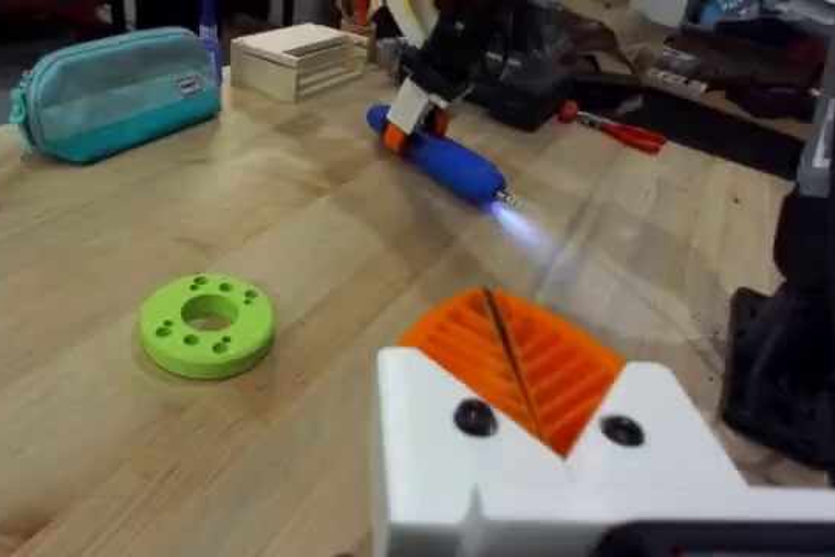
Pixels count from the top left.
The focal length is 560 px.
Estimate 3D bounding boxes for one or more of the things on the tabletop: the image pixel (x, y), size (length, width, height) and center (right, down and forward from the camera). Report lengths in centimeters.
- green round disc: [198, 325], [8.6, 8.3, 2.1], [-14.1, 3.5, 36.9] cm

